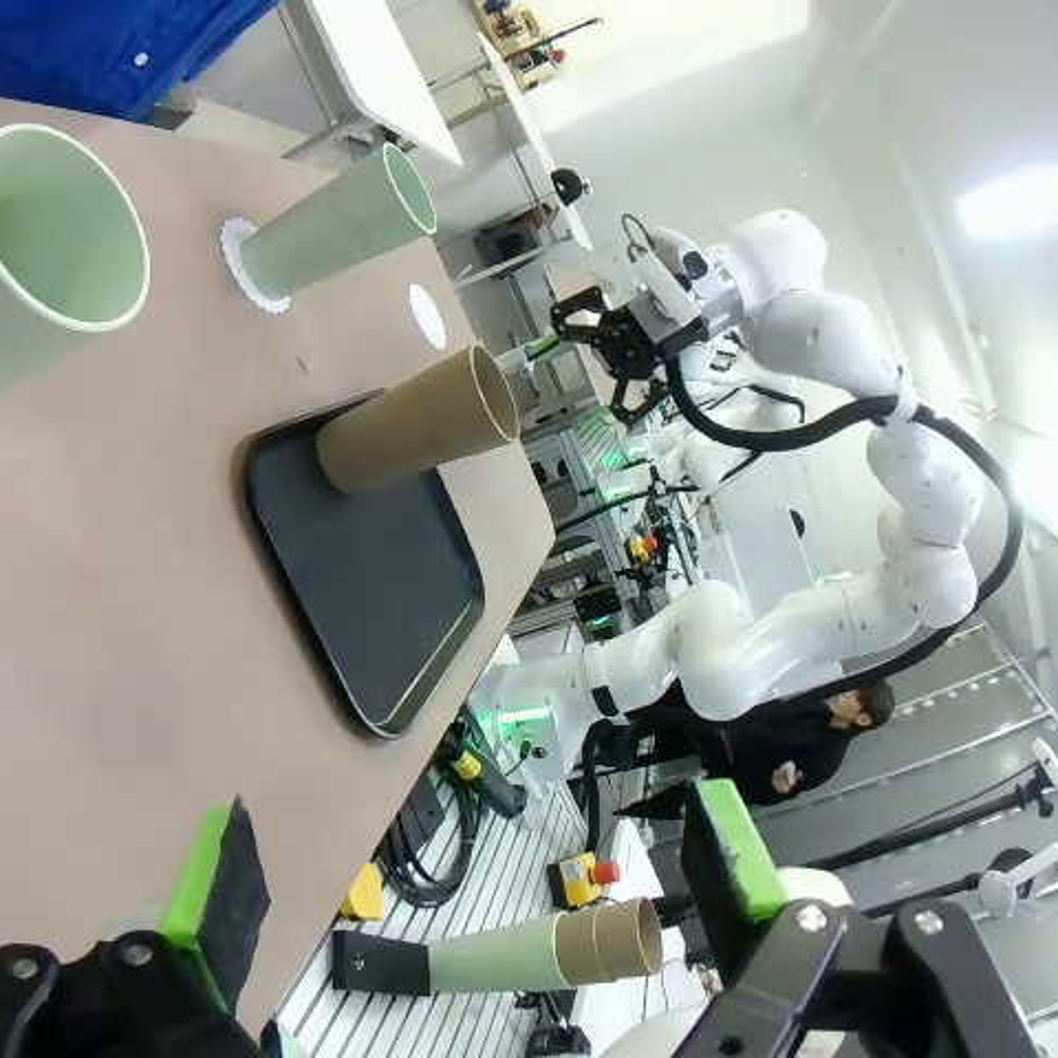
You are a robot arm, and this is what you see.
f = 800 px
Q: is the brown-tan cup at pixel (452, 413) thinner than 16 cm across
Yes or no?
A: Yes
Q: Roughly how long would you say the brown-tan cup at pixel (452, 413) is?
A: around 16.6 cm
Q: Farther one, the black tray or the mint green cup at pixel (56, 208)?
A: The black tray lies farther out.
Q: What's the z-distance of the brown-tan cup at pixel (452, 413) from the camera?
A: About 60.2 cm.
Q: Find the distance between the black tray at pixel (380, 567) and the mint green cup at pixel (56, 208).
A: Around 46.8 cm.
